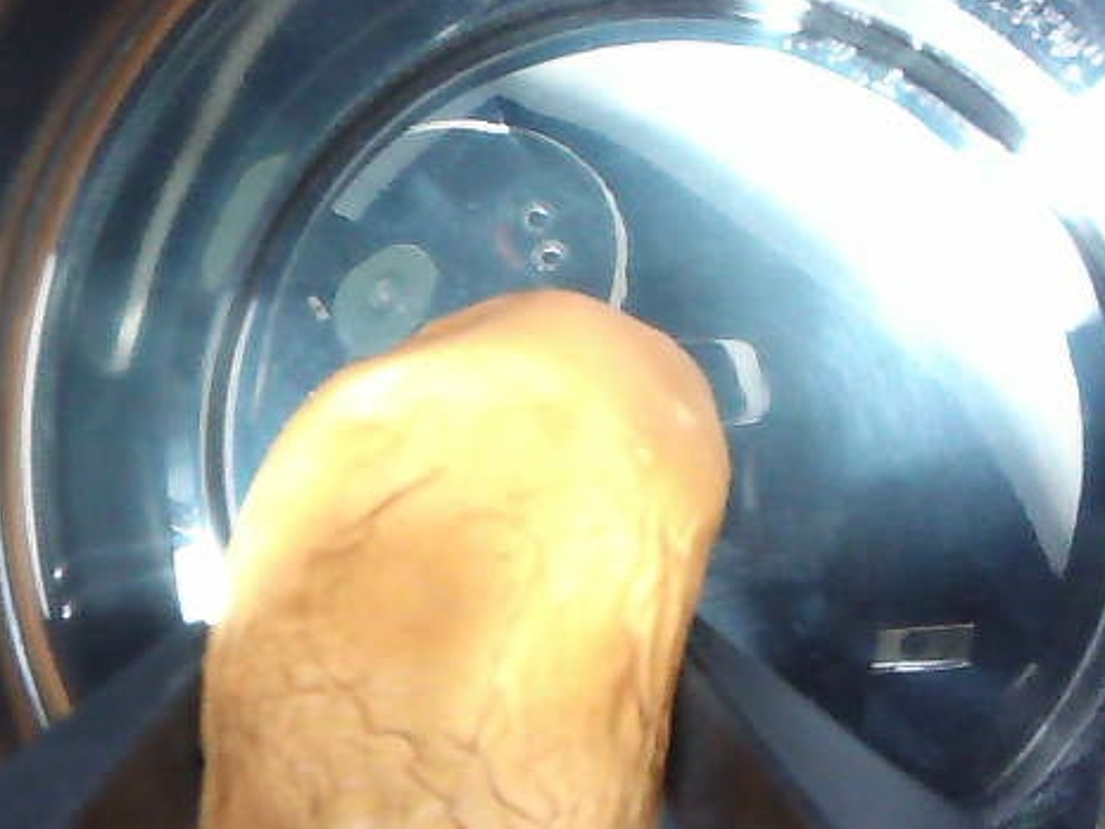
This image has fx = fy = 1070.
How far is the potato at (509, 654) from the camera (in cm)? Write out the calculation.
Real size ≈ 4.1 cm
Edges: (234, 596), (671, 688)
Apparent size = sqrt((671 - 234)^2 + (688 - 596)^2) = 447 px
Depth = focal length * real size / apparent size = 1070 * 4.1 / 447 = 9.8 cm
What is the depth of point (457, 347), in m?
0.10
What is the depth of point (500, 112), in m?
0.17
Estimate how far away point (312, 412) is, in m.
0.10
